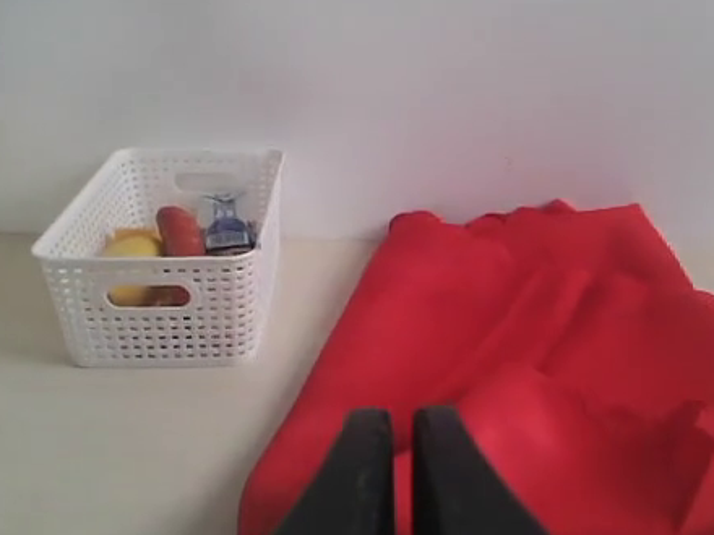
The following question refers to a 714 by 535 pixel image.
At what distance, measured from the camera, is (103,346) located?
556mm

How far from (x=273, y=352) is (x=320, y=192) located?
189 mm

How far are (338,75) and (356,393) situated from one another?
0.281 meters

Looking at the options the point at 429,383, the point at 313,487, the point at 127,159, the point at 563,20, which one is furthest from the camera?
the point at 127,159

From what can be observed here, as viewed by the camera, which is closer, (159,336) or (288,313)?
(159,336)

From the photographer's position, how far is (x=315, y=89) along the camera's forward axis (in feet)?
2.173

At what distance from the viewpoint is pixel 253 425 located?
50.6 centimetres

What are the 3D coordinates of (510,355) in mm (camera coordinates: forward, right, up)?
(552, 106, -61)

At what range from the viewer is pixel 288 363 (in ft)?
1.856

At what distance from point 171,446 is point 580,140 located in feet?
1.341

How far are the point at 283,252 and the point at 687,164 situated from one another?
1.175 feet

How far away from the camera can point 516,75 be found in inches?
25.21

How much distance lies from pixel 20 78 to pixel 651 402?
1.821ft

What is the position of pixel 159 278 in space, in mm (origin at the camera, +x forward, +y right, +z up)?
(526, -127, -7)

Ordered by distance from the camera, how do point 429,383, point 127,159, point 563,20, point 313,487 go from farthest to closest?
1. point 127,159
2. point 563,20
3. point 429,383
4. point 313,487

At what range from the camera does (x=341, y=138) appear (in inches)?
26.95

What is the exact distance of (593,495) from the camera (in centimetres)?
38.8

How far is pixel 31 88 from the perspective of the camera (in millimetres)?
684

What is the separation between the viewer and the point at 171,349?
21.95 inches

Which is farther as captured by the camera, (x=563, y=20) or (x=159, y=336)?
(x=563, y=20)

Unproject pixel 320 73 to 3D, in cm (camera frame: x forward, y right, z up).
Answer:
(65.4, -3.0, 15.9)

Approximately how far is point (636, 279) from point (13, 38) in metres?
0.535

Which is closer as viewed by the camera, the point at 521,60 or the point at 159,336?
the point at 159,336
